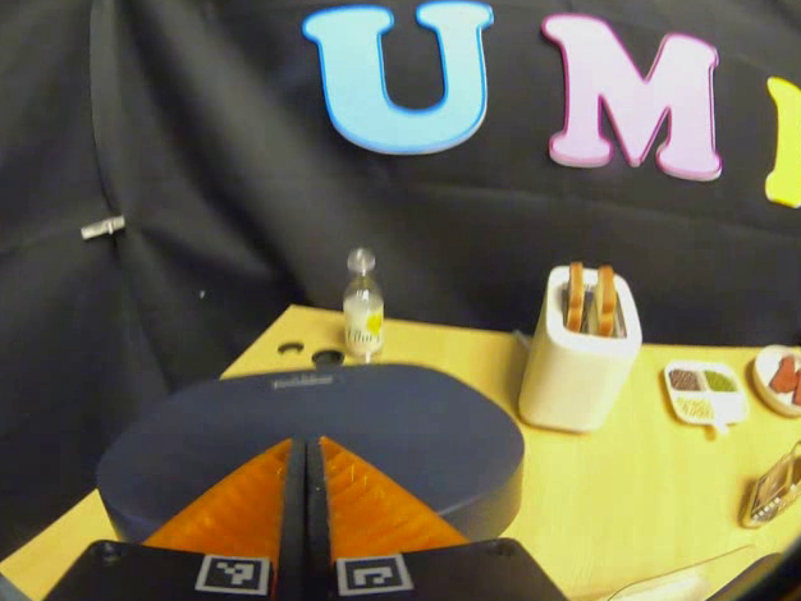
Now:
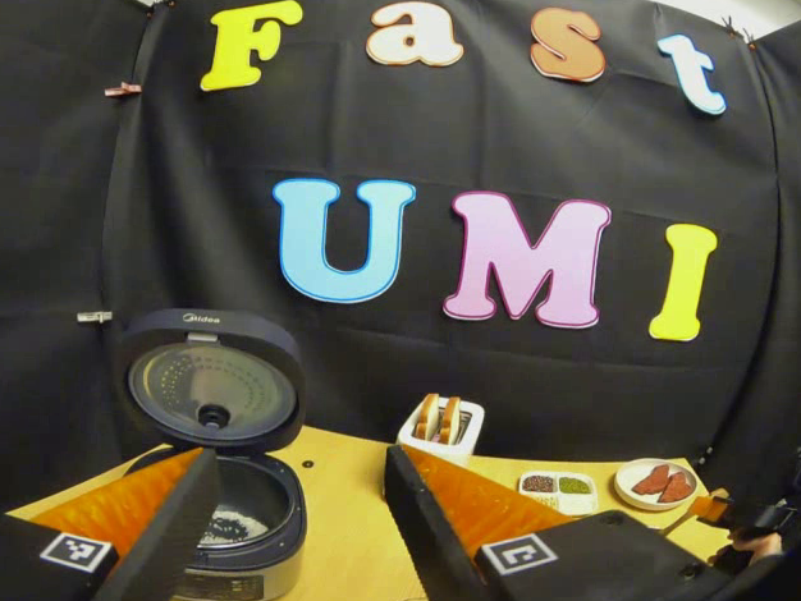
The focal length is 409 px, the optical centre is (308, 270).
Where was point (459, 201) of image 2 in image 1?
[550, 24]
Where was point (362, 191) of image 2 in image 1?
[424, 14]
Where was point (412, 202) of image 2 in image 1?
[491, 26]
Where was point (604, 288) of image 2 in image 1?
[722, 134]
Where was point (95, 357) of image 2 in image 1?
[114, 276]
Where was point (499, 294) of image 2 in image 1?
[614, 134]
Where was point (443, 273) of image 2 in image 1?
[542, 109]
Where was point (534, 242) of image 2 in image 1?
[645, 75]
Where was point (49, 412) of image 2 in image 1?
[77, 359]
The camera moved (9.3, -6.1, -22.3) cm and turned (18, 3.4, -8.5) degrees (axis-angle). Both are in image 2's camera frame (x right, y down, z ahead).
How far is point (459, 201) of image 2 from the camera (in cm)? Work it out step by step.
Same point in image 1: (550, 24)
Lens distortion: too large to triangulate
Depth ≈ 81.8 cm
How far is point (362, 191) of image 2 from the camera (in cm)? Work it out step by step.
Same point in image 1: (424, 14)
Lens distortion: too large to triangulate
Depth ≈ 89.9 cm
